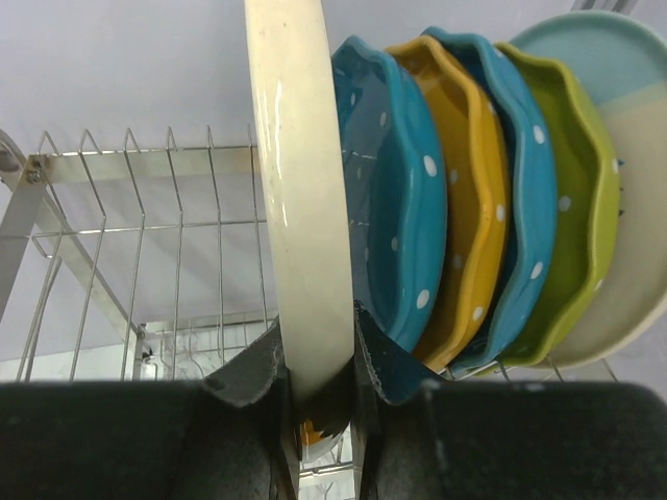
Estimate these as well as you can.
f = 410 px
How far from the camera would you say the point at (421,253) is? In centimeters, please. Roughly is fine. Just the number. 16
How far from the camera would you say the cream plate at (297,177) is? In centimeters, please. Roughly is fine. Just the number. 8
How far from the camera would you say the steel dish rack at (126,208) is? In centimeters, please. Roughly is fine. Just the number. 39
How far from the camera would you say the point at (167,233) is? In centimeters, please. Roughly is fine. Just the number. 44
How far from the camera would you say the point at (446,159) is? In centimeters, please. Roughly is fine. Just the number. 18
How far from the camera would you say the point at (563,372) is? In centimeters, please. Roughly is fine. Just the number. 23
